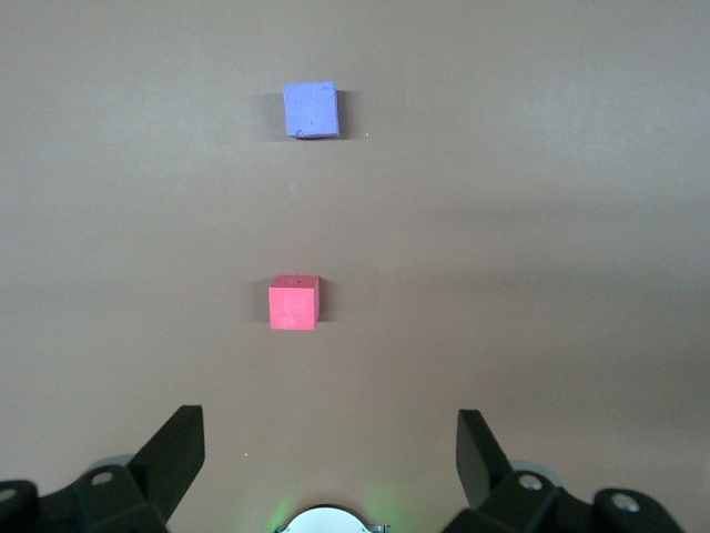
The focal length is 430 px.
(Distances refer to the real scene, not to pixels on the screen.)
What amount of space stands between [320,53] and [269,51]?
0.215 ft

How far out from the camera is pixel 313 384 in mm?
664

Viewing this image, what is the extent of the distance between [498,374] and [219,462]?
472 millimetres

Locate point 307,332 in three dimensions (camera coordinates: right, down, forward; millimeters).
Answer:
(-76, 91, 643)

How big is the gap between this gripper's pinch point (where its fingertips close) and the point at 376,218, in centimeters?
45.6

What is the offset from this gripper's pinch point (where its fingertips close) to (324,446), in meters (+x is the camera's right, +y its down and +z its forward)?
(-0.045, 0.221, 0.527)

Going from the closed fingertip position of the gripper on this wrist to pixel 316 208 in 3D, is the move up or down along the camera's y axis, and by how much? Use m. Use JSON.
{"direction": "up", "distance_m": 0.150}

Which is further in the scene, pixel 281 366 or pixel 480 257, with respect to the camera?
pixel 281 366

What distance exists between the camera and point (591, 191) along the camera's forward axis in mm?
586

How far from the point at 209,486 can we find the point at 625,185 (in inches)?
31.09

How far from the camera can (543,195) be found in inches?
23.17

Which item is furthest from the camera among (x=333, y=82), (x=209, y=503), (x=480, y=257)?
(x=209, y=503)

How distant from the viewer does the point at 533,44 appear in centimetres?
54.2

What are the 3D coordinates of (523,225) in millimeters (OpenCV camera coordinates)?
(230, -63, 599)

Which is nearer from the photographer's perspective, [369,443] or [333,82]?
[333,82]

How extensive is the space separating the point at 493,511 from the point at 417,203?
0.525 metres

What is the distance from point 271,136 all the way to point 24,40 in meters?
0.331

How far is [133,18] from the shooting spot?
53.9cm

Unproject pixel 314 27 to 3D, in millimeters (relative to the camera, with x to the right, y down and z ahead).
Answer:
(-56, -308, 539)

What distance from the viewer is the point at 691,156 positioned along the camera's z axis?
0.573m

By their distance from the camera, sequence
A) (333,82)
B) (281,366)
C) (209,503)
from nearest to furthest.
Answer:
(333,82) < (281,366) < (209,503)

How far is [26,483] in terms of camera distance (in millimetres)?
103

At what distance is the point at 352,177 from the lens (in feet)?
1.921

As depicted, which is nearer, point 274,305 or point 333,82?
point 333,82

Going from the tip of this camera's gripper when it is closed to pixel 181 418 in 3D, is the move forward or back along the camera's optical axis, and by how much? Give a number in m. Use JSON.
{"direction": "back", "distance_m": 0.028}

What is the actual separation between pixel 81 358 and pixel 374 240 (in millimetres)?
485

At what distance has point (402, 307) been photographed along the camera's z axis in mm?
630
